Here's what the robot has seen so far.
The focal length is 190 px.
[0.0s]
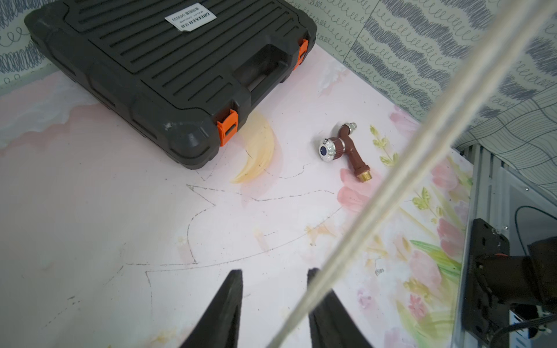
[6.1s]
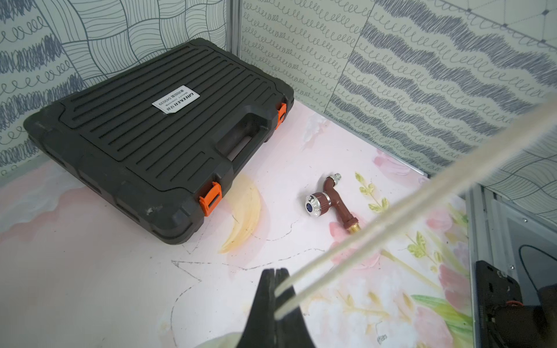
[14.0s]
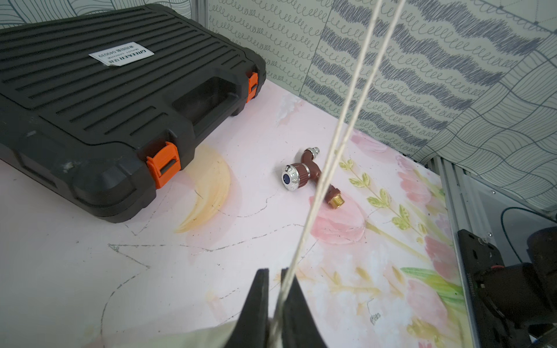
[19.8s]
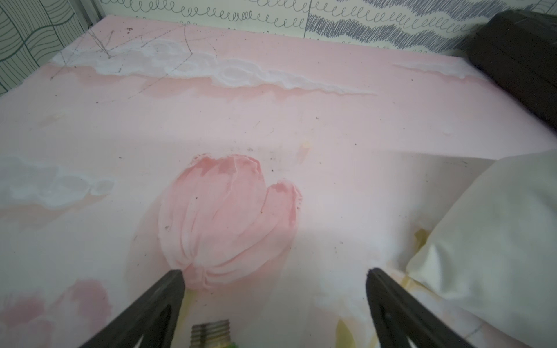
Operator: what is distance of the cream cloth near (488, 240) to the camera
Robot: 120 millimetres
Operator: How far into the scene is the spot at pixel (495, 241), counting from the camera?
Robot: 117 millimetres
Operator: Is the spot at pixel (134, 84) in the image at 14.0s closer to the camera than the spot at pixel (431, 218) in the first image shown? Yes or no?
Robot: yes
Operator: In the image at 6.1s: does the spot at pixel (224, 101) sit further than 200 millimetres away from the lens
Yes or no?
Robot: yes
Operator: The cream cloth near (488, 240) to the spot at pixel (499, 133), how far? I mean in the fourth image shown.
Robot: 232 millimetres
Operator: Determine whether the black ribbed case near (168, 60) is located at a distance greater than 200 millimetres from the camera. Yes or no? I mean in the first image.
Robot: yes
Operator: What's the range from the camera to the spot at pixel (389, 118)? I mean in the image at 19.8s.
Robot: 252 millimetres
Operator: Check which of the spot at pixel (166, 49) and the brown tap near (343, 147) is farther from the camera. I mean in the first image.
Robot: the brown tap near (343, 147)
